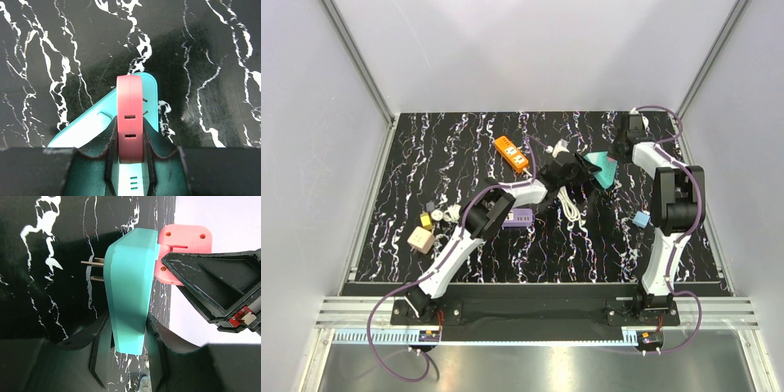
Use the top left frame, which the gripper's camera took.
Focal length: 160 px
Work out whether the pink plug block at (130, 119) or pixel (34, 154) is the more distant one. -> pink plug block at (130, 119)
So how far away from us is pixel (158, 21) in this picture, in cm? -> 17.6
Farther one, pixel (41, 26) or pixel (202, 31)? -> pixel (41, 26)
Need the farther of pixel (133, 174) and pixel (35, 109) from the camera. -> pixel (35, 109)
